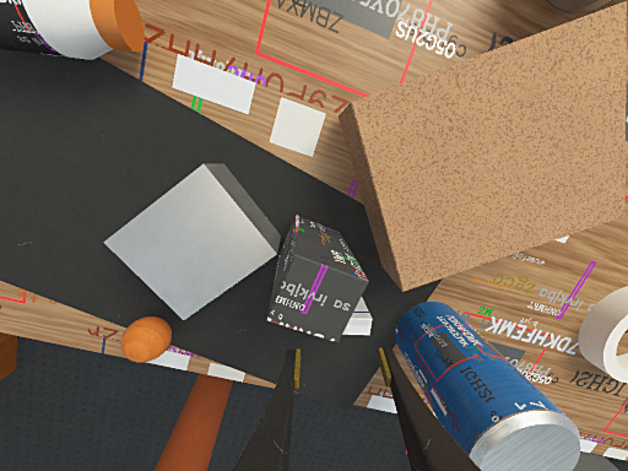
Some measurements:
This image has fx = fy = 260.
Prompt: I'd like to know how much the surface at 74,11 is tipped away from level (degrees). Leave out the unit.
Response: 30

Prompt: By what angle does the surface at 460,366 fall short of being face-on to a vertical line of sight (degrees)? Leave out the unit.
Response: 90

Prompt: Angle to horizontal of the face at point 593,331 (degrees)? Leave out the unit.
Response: 90

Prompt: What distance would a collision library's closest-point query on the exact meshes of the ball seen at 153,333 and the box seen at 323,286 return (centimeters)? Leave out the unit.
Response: 11.5

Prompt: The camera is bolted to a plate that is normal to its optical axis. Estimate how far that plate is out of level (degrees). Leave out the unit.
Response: 16

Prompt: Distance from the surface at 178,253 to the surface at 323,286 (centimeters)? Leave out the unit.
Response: 10.8

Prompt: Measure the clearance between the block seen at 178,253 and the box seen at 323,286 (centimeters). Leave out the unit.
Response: 0.5

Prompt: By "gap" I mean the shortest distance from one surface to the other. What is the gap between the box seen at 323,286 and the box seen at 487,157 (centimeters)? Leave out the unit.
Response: 2.7

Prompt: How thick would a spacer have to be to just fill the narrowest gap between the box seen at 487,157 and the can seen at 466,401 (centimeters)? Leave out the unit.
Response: 4.8

